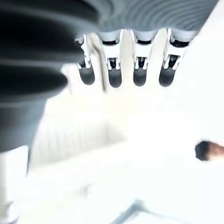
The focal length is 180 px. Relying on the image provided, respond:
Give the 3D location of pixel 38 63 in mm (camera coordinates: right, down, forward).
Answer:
(-25, -17, 64)

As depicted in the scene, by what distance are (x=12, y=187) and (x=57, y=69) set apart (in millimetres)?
68

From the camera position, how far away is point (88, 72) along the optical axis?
6.59 inches

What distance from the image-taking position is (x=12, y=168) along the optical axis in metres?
0.089

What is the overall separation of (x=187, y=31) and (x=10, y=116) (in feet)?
0.314

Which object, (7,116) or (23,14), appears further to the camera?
(7,116)

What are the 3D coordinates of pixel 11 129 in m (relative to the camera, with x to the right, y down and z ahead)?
(-0.042, 0.007, 0.077)

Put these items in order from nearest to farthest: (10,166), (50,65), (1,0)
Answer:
(1,0)
(50,65)
(10,166)

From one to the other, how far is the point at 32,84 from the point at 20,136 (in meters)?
0.028

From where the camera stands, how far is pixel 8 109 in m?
0.072

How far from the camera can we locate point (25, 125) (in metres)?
0.081

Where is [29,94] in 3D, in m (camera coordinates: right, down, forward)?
(-0.030, -0.006, 0.068)

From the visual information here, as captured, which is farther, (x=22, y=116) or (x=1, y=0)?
(x=22, y=116)

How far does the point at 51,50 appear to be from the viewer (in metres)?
0.061

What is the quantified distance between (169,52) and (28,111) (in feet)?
0.385

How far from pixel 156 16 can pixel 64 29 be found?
41 millimetres

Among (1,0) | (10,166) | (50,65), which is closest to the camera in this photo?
(1,0)

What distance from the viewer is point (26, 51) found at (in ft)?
0.191

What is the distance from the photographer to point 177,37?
0.439ft

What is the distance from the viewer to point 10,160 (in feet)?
0.283

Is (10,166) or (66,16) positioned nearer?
(66,16)

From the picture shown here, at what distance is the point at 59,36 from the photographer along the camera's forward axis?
0.203 ft
